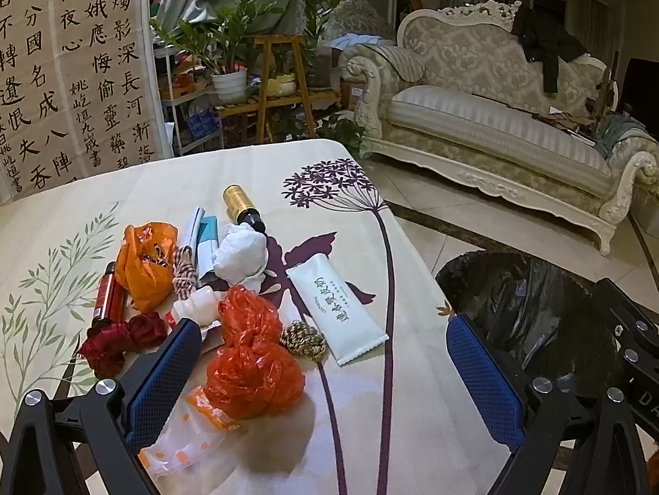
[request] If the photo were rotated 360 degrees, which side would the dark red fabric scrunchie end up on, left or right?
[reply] left
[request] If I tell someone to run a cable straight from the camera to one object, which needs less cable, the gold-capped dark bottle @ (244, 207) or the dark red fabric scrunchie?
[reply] the dark red fabric scrunchie
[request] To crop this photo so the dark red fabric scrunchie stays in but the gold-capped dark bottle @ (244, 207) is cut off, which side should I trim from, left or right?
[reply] right
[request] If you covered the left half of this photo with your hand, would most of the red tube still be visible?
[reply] no
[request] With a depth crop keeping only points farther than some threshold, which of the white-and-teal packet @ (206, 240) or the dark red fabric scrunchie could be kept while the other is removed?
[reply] the white-and-teal packet
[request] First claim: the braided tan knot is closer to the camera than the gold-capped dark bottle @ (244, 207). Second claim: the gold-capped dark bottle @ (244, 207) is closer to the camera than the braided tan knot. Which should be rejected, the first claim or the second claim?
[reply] the second claim
